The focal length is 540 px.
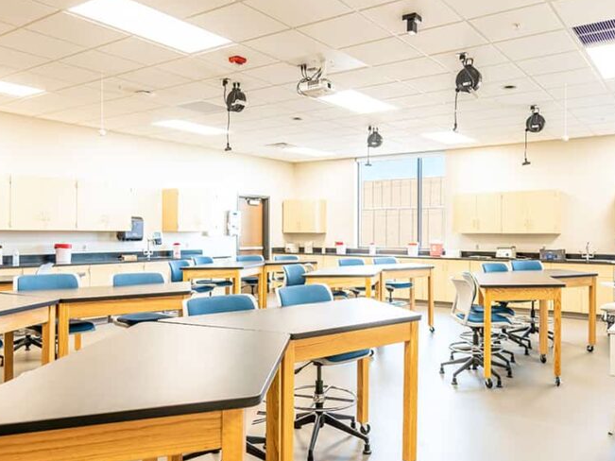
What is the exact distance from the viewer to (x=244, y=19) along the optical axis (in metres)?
4.17

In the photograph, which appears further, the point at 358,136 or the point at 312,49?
the point at 358,136

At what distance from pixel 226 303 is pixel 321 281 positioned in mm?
2818

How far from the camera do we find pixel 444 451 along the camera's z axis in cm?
319

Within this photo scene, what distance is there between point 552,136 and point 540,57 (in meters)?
4.11

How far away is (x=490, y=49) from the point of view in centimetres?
468

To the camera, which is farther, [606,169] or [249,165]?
[249,165]

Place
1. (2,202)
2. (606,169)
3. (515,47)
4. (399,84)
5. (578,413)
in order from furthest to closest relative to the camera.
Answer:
(606,169), (2,202), (399,84), (515,47), (578,413)

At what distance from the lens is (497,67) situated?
515 centimetres

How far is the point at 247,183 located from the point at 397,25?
23.1ft

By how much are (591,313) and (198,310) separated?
457 cm

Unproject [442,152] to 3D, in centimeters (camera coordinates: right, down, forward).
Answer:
(258, -148, 1017)

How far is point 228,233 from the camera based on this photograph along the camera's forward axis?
10.4 meters

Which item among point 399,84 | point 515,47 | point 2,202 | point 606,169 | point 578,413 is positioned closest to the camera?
point 578,413

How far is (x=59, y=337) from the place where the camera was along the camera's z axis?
392 centimetres

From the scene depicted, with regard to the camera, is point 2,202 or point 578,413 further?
point 2,202

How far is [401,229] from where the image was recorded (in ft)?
35.6

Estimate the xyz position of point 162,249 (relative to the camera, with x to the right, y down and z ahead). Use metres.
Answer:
(-2.49, 0.34, 9.39)

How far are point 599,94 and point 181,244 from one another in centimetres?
692

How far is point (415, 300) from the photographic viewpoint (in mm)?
9747

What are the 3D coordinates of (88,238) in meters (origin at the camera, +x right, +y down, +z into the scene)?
(-3.35, 0.13, 8.43)

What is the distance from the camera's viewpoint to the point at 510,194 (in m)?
9.03

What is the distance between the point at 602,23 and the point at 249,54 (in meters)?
2.92
